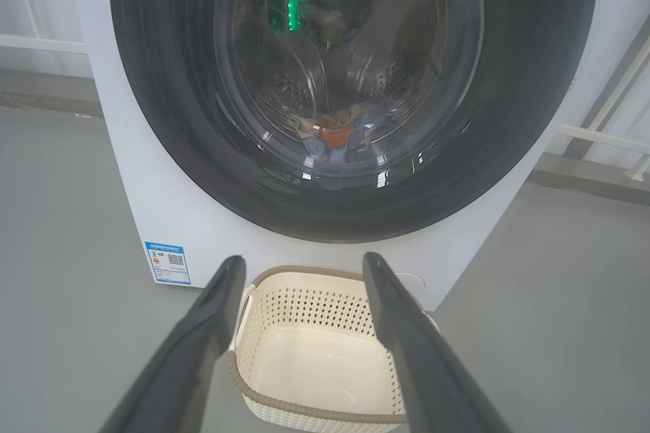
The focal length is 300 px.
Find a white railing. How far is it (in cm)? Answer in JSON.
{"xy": [3, 39], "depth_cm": 97.8}
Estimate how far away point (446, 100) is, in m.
0.360
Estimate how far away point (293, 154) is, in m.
0.422
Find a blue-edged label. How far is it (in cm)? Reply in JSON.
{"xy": [167, 254], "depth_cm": 52.3}
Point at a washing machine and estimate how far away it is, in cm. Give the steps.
Pixel: (271, 155)
Edges: (115, 154), (539, 154)
Apparent size = 539 - 115 = 424 px
Actual size ~ 58.6 cm
Depth = focal length * actual size / apparent size = 300 * 58.6 / 424 = 41.5 cm
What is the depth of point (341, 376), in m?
0.511
